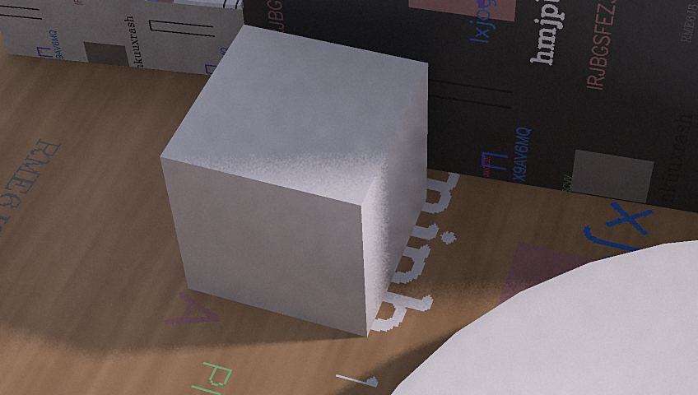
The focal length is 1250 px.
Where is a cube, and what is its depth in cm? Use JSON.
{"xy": [300, 176], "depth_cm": 28.8}
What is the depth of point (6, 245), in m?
0.344
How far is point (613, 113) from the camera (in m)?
0.323
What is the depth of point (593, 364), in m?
0.293
